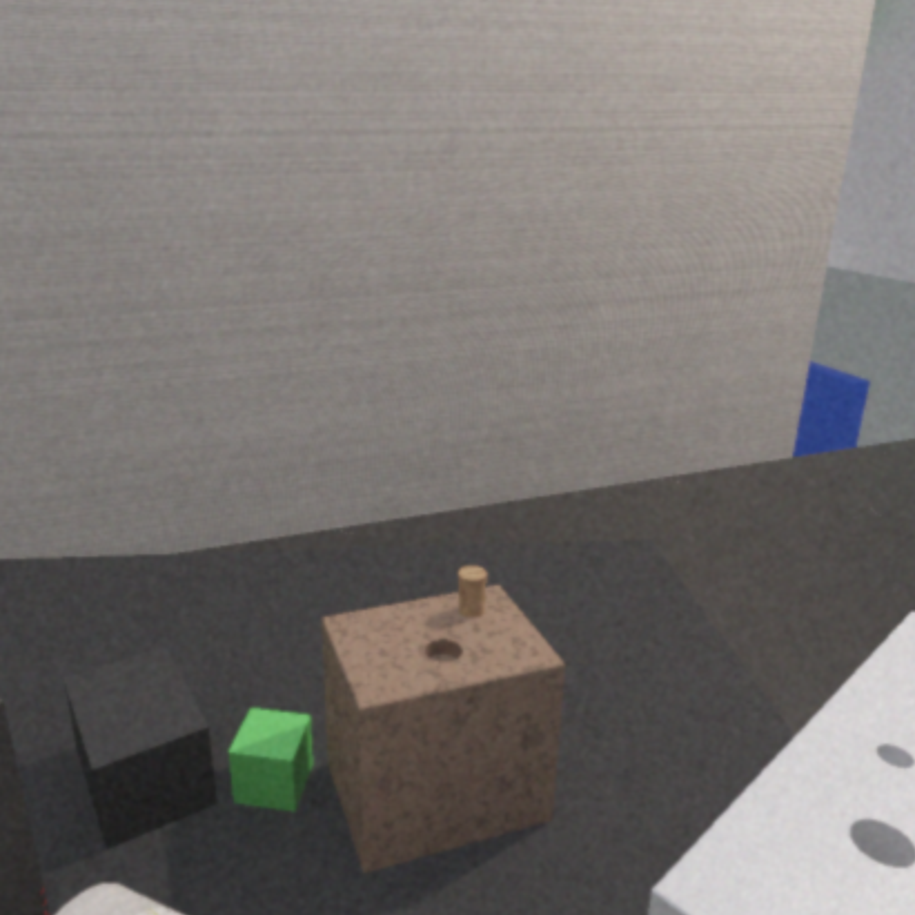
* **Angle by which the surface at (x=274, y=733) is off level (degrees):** 0
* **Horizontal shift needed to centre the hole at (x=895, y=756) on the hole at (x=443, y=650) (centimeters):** 12
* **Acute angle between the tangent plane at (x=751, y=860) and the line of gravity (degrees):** 90
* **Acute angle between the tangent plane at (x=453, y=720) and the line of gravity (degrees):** 0
